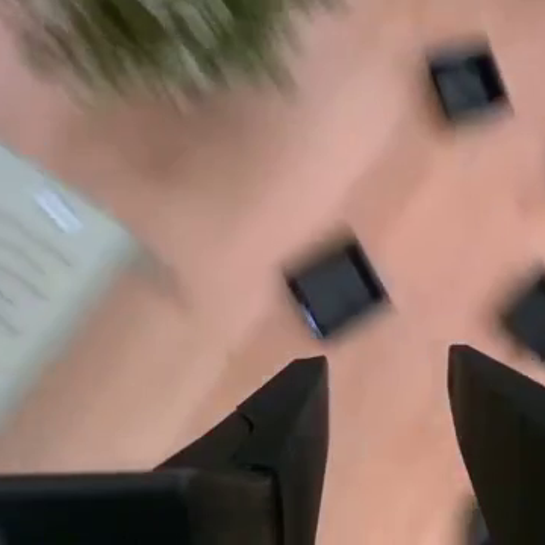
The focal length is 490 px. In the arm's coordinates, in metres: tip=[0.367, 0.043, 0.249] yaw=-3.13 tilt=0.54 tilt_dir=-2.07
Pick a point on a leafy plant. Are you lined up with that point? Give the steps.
Leafy plant: pixel (168, 47)
Where the gripper would land: (255, 344)
Offset right in the image ≈ -0.057 m
Offset up in the image ≈ 0.140 m
Image right, in the arm's axes = (cos(yaw), sin(yaw)) = (cos(-3.13), sin(-3.13)) = (-1.000, -0.012)
Image up, in the arm's axes = (-sin(yaw), cos(yaw)) = (0.012, -1.000)
Move = offset right × image right + offset up × image up = -0.057 × (-1.000, -0.012) + 0.140 × (0.012, -1.000) = (0.059, -0.139) m
Target = tip + move = (0.367, 0.043) + (0.059, -0.139) = (0.426, -0.096) m
Length of the move = √(0.059² + (-0.139)²) = 0.151 m
Lined up (within 0.02 m)? 0.151 ≥ 0.02, so no
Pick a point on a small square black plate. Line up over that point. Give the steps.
Small square black plate: pixel (336, 285)
Where the gripper would land: (255, 344)
Offset right in the image ≈ 0.060 m
Offset up in the image ≈ 0.044 m
Image right, in the arm's axes = (cos(yaw), sin(yaw)) = (cos(-3.13), sin(-3.13)) = (-1.000, -0.012)
Image up, in the arm's axes = (-sin(yaw), cos(yaw)) = (0.012, -1.000)
Move = offset right × image right + offset up × image up = 0.060 × (-1.000, -0.012) + 0.044 × (0.012, -1.000) = (-0.059, -0.045) m
Target = tip + move = (0.367, 0.043) + (-0.059, -0.045) = (0.308, -0.002) m
Length of the move = √((-0.059)² + (-0.045)²) = 0.074 m
Lined up before moving (within 0.02 m)? 0.074 ≥ 0.02, so no
